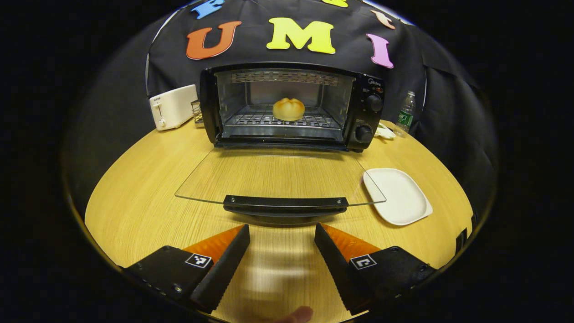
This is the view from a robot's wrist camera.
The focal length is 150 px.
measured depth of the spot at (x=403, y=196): 0.178 m
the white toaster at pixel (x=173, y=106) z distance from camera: 0.322 m
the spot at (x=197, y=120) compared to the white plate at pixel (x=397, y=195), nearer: the white plate at pixel (x=397, y=195)
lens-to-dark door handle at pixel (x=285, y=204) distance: 0.140 m
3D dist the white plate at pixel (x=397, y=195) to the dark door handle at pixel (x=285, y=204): 0.187 m
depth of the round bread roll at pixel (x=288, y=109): 0.260 m
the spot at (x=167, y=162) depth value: 0.237 m
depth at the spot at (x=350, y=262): 0.063 m
